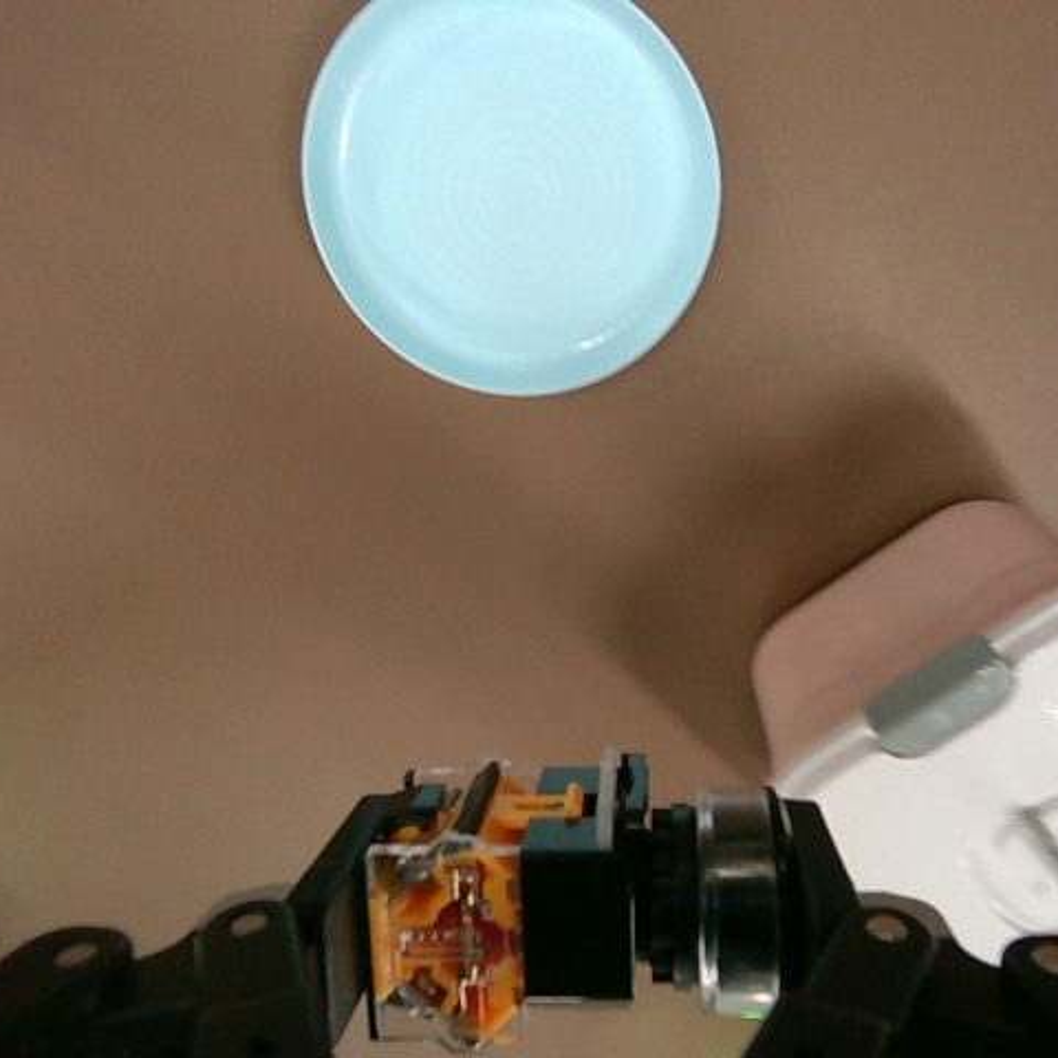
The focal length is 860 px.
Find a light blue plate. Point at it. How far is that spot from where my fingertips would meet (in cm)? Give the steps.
Where the fingertips would meet: at (588, 861), depth ≈ 16.4 cm
Light blue plate: at (510, 155), depth ≈ 38.9 cm
Ahead = object depth − fingertip depth = 38.9 − 16.4 = 22.5 cm
Right of the fingertips ≈ -5.0 cm
Down from the fingertips ≈ -23.8 cm
Straight-line distance = √(ahead² + right² + down²) = √(22.5² + (-5.0)² + (-23.8)²) = 33.1 cm
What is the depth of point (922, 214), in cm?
42.9
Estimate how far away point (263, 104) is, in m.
0.372
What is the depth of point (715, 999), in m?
0.130
